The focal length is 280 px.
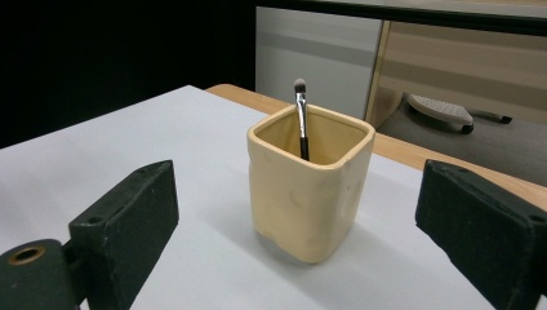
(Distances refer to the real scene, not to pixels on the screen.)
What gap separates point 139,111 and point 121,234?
19.05 inches

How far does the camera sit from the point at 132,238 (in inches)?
2.63

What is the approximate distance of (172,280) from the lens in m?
0.231

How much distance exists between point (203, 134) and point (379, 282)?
12.20 inches

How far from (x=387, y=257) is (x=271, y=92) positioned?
1.660 meters

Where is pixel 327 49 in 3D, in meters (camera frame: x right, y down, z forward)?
(0.280, -0.544, 1.450)

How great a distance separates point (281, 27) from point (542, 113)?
4.021 feet

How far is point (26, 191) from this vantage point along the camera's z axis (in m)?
0.323

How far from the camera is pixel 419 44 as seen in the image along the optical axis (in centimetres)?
119.5

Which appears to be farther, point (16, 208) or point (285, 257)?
point (16, 208)

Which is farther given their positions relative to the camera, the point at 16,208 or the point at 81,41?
the point at 81,41

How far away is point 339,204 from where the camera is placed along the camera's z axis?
0.677 feet

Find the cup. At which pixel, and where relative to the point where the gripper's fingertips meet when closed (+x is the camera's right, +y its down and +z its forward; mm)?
(310, 185), offset (16, 14, 75)

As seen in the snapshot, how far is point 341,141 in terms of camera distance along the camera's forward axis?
0.822ft

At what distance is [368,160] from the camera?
22.6 cm

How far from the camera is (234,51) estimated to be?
1.500 meters

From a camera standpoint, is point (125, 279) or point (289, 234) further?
point (289, 234)

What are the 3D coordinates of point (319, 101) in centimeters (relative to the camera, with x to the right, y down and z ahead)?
(26.7, -30.8, 162.2)
